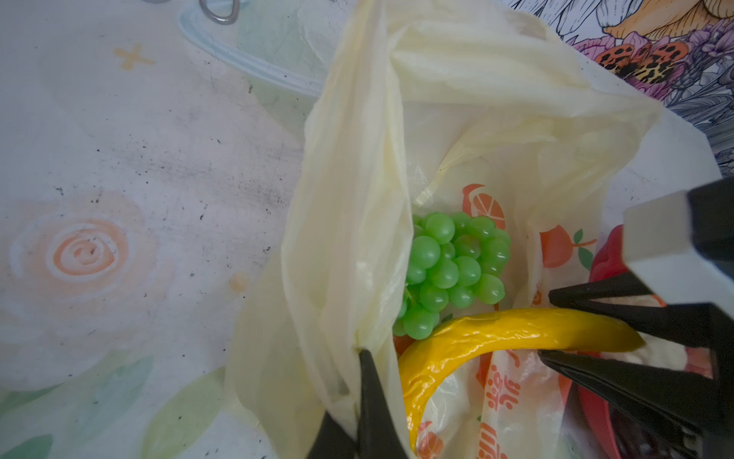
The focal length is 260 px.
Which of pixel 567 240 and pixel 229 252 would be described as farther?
pixel 567 240

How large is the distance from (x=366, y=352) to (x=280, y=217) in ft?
0.413

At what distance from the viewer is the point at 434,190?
22.8cm

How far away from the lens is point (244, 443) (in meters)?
0.148

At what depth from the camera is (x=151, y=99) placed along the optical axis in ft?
0.600

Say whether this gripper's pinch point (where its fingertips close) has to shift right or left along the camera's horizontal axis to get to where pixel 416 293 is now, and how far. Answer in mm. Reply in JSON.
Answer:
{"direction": "right", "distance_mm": 40}

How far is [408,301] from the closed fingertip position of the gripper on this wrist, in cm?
8.3

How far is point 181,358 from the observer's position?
149 mm

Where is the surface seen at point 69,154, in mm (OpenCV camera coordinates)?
(-176, -38, 157)

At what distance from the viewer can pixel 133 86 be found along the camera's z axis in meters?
0.181

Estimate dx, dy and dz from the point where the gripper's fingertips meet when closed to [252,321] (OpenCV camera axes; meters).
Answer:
(-0.067, 0.010, 0.071)

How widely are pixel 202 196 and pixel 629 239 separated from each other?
0.754 ft

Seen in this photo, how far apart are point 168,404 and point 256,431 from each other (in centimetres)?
5.0

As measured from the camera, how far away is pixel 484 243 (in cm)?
18.3

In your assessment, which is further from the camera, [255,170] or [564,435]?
[564,435]

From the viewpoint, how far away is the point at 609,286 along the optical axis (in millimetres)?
167

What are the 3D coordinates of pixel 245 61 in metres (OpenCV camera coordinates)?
(-0.095, -0.126, 0.217)

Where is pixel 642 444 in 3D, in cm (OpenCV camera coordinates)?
(21.1, 15.5, 19.2)

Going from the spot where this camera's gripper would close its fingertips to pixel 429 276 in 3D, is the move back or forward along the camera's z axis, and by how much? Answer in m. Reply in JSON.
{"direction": "forward", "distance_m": 0.072}

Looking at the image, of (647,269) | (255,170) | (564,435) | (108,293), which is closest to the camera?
(647,269)

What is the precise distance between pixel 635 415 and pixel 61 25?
0.424 meters

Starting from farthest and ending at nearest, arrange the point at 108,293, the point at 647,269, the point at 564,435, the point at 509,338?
the point at 564,435 > the point at 509,338 > the point at 108,293 > the point at 647,269

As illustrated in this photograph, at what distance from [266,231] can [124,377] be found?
10.4 centimetres

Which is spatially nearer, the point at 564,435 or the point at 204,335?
the point at 204,335

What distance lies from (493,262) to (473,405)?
0.329 feet

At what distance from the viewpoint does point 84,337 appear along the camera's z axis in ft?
0.450

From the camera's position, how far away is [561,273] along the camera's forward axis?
20.0 centimetres
